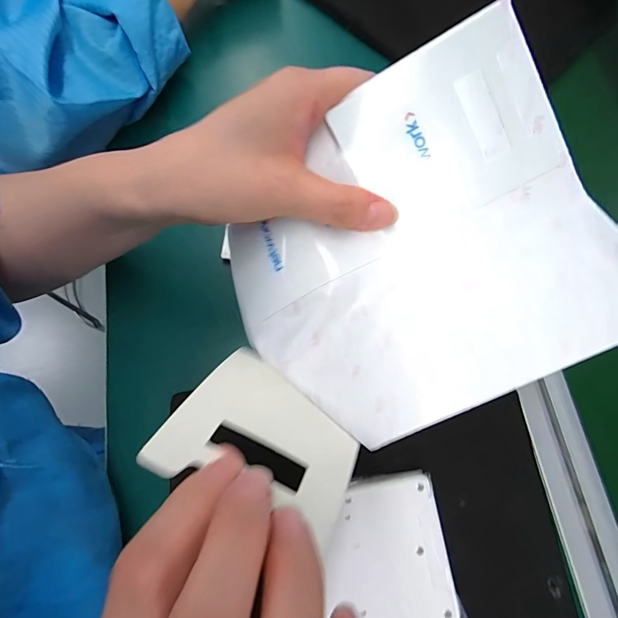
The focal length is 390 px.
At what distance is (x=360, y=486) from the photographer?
24.3cm

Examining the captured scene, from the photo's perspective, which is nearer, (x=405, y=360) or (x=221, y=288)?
(x=405, y=360)

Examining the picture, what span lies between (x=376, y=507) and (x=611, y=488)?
1.46m

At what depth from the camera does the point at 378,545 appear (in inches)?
9.10

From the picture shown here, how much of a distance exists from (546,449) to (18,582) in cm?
33.5

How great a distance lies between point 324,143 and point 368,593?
251mm

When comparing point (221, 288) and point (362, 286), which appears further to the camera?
point (221, 288)

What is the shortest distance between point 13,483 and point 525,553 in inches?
11.89

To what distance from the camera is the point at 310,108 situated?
17.9 centimetres

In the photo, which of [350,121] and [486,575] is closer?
[350,121]

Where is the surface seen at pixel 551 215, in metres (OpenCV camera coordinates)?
(0.114, -0.044, 0.179)

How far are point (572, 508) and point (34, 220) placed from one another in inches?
16.08

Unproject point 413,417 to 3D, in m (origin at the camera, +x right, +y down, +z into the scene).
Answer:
(0.045, 0.046, 0.164)

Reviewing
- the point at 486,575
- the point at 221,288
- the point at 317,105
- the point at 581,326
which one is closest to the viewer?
the point at 581,326

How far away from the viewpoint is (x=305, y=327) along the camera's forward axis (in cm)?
19.8

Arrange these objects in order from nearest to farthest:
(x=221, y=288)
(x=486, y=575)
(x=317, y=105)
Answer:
(x=317, y=105) < (x=486, y=575) < (x=221, y=288)

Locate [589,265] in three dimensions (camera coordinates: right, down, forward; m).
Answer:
(0.123, -0.019, 0.166)

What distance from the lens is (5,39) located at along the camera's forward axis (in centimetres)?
25.9

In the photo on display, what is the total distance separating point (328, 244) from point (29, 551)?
20.8 centimetres

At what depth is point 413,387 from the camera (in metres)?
0.17

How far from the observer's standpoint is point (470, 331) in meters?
0.17

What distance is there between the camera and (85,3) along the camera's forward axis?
0.31 m

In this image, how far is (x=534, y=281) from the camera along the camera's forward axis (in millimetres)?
173
